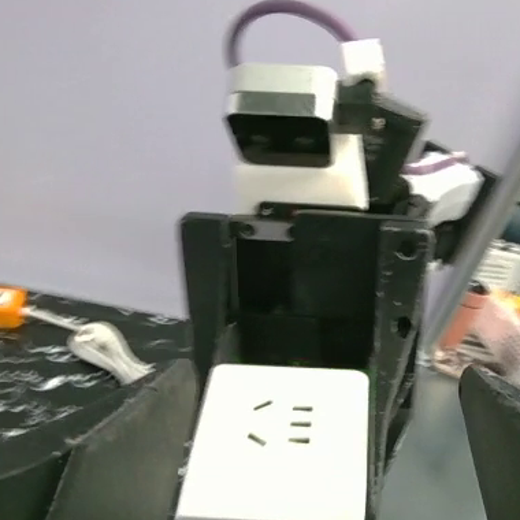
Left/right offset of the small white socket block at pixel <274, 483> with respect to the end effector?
0.7 in to the left

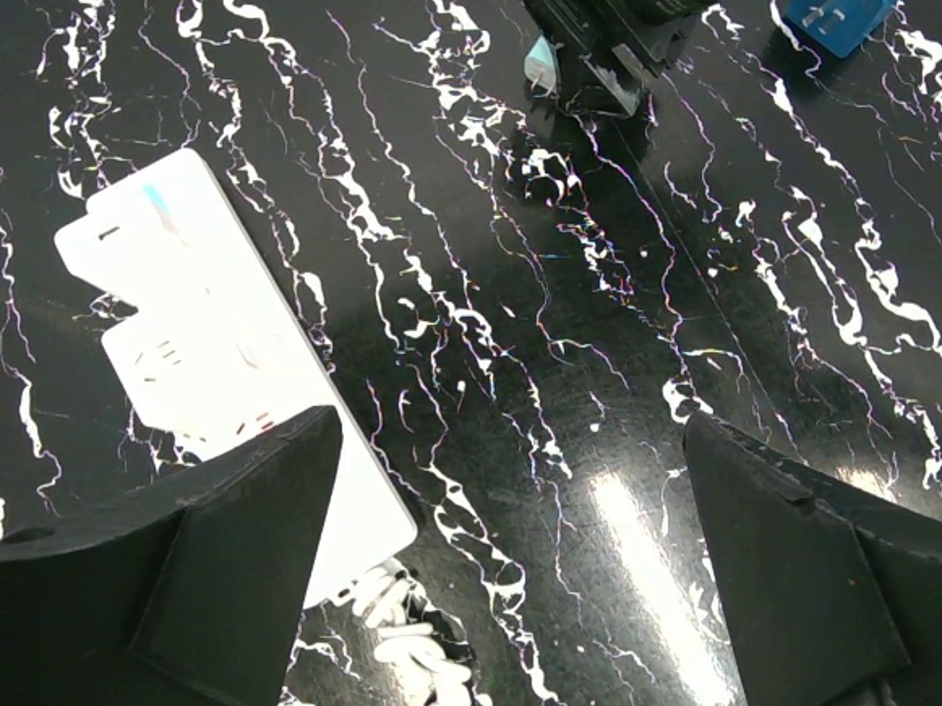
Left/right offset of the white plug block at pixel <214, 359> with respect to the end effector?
6.1 in to the left

